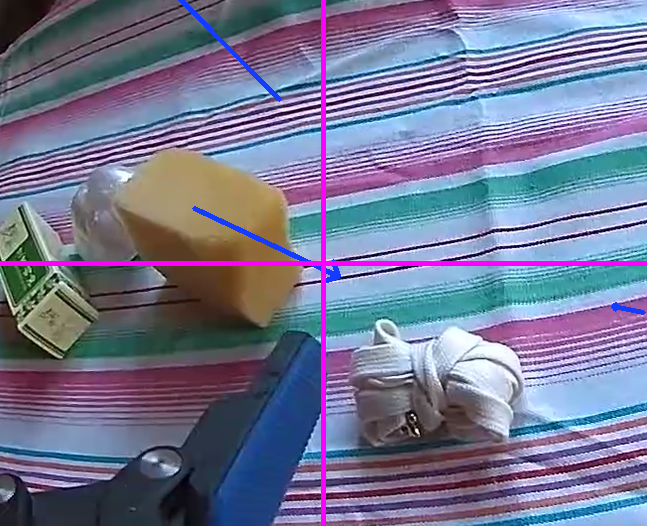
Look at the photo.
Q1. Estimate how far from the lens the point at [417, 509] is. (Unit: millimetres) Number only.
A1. 189

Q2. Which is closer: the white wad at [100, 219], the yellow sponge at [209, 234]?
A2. yellow sponge

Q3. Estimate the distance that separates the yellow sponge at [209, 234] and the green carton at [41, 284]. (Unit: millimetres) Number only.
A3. 108

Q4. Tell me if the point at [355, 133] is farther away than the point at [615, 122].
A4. Yes.

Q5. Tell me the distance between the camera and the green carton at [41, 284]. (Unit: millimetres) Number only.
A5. 258

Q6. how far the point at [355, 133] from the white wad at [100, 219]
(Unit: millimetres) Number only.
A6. 123

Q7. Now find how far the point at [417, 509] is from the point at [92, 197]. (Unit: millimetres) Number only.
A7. 184

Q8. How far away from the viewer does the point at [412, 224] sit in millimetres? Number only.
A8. 243

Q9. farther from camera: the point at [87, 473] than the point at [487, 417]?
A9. Yes.

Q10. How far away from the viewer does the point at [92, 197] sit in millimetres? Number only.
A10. 260

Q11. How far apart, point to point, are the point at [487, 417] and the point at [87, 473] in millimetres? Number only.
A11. 171

